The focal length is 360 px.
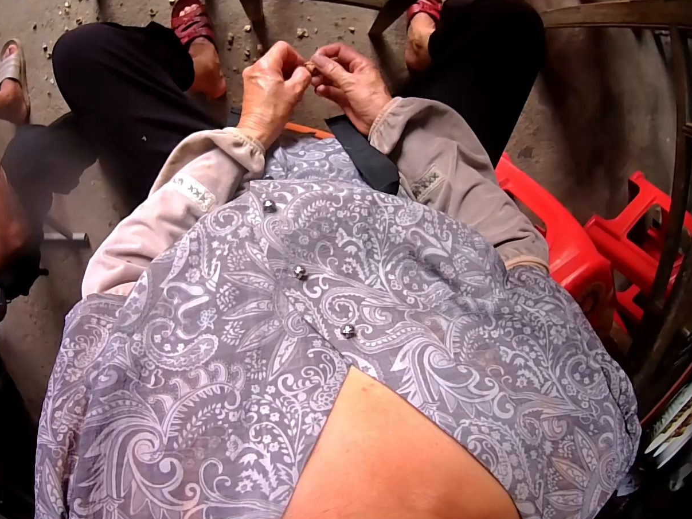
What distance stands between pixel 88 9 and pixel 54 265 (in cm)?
81.4

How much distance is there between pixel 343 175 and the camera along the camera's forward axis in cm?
37.5

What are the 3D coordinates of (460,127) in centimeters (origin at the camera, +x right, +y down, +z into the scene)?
(13.9, -15.0, 38.2)

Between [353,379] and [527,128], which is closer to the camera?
[353,379]

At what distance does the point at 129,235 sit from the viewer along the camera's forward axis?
293mm

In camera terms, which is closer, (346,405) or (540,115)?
(346,405)

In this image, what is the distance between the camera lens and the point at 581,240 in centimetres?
56.8

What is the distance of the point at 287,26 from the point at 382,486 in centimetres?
83.2

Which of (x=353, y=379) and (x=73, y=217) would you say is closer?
(x=353, y=379)

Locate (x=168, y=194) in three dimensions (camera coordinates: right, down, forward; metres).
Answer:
(-0.176, -0.063, 0.316)

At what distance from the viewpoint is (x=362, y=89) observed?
0.379 meters

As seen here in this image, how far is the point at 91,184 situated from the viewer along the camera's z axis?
0.769 metres

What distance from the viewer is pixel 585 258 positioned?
21.03 inches

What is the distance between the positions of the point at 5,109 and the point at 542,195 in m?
1.341

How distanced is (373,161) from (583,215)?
1.104 m

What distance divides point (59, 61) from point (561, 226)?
2.842 ft

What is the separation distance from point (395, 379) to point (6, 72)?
3.722ft

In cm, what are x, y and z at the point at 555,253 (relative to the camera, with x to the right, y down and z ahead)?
(40.1, 0.0, 58.6)

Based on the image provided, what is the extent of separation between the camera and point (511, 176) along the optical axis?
0.765 metres

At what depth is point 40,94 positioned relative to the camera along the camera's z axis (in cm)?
63.6

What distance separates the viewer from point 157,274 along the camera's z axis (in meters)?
0.202
